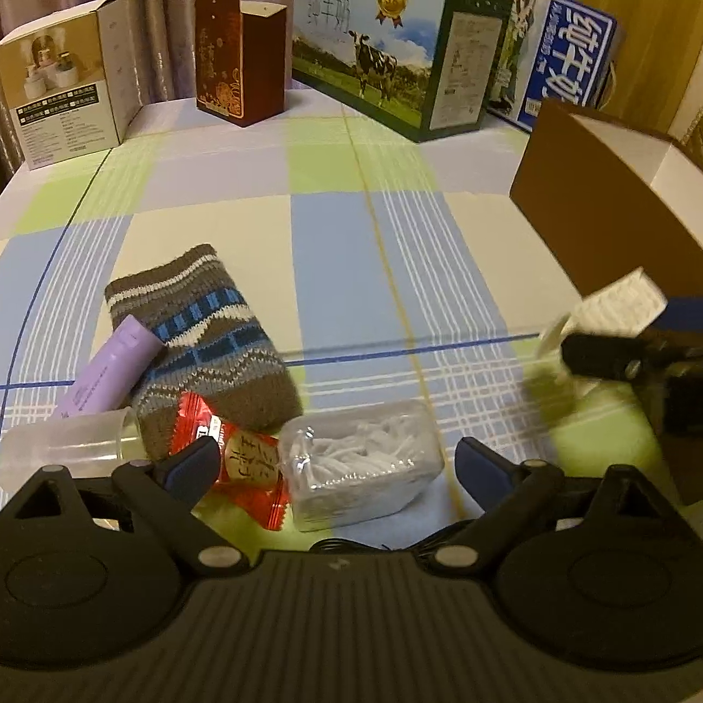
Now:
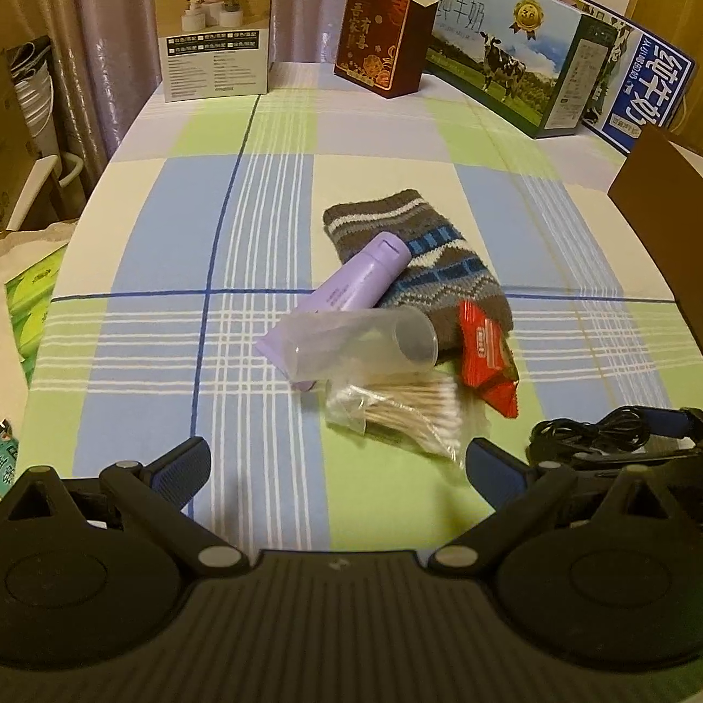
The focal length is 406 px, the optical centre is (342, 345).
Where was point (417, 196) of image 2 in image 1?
[208, 252]
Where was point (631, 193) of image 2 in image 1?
[535, 189]
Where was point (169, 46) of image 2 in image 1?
[20, 116]
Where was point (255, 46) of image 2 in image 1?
[95, 100]
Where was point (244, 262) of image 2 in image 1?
[38, 352]
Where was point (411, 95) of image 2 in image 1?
[274, 118]
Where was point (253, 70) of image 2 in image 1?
[99, 125]
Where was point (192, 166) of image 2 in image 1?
[26, 245]
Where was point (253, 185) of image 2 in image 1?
[67, 261]
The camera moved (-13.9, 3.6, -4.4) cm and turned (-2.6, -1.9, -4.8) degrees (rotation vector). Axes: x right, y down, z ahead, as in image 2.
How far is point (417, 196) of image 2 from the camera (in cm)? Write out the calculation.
Match in image 1: (208, 252)
Lens distortion: too large to triangulate
Depth ≈ 30.7 cm
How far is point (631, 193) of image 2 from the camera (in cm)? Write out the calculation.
Match in image 1: (535, 189)
Lens distortion: too large to triangulate
Depth ≈ 36.6 cm
